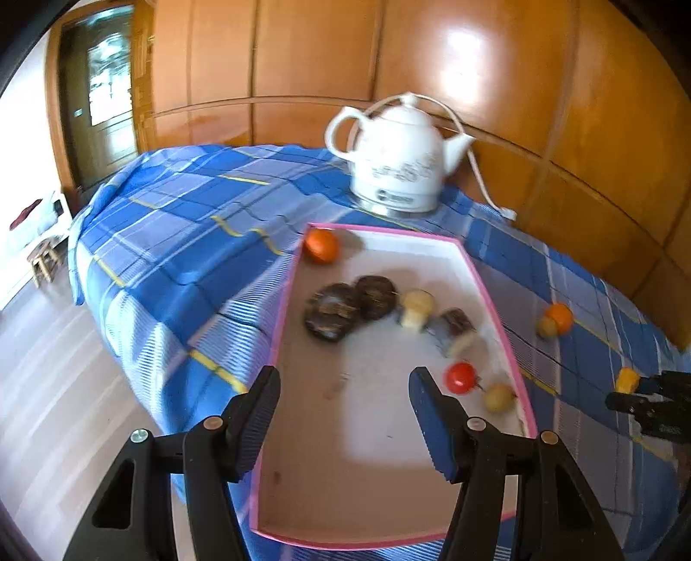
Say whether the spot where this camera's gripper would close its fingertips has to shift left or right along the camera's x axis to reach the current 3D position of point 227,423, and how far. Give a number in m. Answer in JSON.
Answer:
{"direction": "left", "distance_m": 0.037}

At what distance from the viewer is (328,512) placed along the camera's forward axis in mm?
125

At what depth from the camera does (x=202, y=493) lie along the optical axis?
0.044m

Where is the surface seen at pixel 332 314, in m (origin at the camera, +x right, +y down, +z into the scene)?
(-0.009, 0.011, 0.206)

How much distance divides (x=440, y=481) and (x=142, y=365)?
0.867 feet

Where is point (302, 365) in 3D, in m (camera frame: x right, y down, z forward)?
(-0.031, 0.050, 0.200)

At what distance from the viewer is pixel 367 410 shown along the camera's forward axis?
17.9cm

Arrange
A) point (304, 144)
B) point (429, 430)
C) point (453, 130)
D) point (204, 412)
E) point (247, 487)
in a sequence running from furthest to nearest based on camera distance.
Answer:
point (304, 144) > point (453, 130) > point (204, 412) > point (247, 487) > point (429, 430)

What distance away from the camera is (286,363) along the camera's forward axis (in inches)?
7.84

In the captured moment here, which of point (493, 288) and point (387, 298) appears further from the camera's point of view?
point (493, 288)

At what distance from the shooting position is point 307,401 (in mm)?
180

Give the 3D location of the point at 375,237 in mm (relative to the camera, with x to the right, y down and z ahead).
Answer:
(39, -75, 310)

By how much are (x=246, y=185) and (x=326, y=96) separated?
31.0 cm

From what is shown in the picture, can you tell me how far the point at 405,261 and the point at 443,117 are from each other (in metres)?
0.364

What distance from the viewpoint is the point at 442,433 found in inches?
2.84

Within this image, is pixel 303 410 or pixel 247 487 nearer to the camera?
pixel 247 487

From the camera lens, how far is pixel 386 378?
19.8cm

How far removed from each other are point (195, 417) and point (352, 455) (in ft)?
0.401

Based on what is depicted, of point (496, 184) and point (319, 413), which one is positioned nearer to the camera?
point (319, 413)

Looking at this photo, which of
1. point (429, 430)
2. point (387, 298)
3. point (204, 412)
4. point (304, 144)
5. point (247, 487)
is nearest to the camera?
point (429, 430)

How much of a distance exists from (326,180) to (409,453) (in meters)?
0.451

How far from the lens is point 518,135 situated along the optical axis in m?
0.354

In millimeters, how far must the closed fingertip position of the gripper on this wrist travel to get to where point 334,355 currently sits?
79

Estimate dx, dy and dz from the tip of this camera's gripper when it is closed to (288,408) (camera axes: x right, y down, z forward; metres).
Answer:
(-0.039, 0.041, 0.043)

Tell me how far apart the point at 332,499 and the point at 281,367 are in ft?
0.337

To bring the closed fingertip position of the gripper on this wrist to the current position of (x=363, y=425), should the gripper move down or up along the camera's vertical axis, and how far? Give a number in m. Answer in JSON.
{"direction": "down", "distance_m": 0.052}

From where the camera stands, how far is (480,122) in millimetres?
380
